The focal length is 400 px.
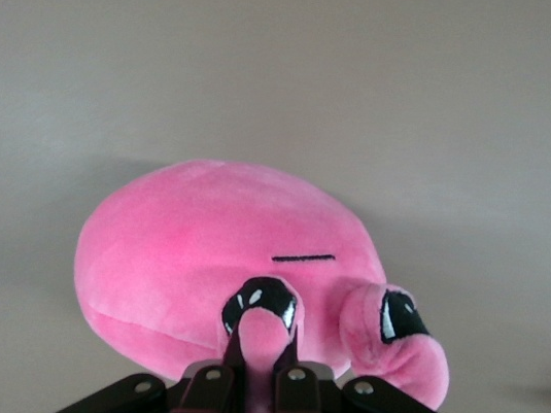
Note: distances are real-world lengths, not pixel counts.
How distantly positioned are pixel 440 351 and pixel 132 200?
19.1cm

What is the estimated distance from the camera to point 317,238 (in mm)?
209

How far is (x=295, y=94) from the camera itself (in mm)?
362

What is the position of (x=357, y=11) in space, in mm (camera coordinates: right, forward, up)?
(76, 365, 180)

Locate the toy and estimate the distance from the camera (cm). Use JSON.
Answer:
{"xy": [213, 246], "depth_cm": 19.9}

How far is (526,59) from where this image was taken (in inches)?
15.45

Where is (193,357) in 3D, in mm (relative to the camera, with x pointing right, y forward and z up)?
(-37, 178, -67)

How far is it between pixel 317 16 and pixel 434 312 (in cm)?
30.8

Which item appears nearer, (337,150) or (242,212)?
(242,212)

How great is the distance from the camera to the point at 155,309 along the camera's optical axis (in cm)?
19.1

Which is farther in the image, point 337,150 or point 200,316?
point 337,150

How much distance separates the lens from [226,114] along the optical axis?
35.5 cm

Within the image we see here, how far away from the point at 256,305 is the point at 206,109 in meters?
0.246

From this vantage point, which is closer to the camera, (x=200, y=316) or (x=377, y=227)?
(x=200, y=316)

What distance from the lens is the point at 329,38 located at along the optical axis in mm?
363

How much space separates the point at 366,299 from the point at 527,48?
0.362m

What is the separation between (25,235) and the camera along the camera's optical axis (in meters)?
0.339

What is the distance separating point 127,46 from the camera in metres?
0.340
